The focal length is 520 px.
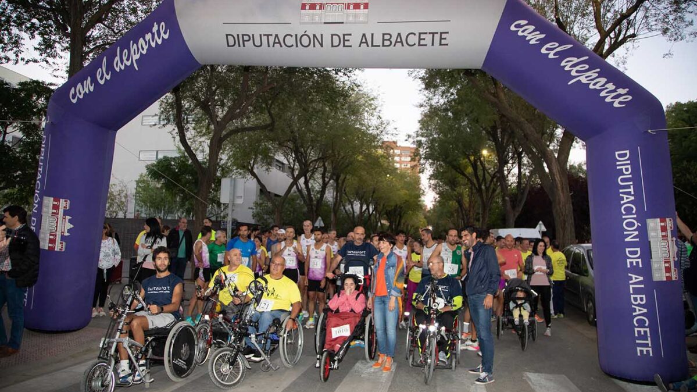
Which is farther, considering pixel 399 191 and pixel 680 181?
pixel 399 191

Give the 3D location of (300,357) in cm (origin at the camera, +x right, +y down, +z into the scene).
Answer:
(-72, 244, 780)

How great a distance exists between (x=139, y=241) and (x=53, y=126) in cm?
282

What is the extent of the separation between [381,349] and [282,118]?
21.4m

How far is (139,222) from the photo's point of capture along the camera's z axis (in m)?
32.2

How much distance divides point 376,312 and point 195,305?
10.2ft

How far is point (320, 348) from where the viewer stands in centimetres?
687

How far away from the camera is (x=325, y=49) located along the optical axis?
7.71 metres

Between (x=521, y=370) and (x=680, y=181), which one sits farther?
(x=680, y=181)

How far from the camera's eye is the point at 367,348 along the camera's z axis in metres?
7.56

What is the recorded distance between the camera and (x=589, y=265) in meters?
11.9

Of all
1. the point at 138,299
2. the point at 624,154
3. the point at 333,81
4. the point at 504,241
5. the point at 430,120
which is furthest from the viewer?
the point at 430,120

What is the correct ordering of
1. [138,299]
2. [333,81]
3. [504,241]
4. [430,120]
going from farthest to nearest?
[430,120] → [333,81] → [504,241] → [138,299]

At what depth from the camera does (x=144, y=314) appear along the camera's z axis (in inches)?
241

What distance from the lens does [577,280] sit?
41.2 feet

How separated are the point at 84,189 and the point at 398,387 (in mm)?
5928

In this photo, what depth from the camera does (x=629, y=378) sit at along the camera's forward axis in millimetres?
6707

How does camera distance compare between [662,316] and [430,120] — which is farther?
[430,120]

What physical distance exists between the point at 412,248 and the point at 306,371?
701cm

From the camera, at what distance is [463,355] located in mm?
8422

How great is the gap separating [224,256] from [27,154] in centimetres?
1482

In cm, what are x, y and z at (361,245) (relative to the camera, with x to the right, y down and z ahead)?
(24, 92, 970)

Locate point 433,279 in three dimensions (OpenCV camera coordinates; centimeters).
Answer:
(121, 119, 738)
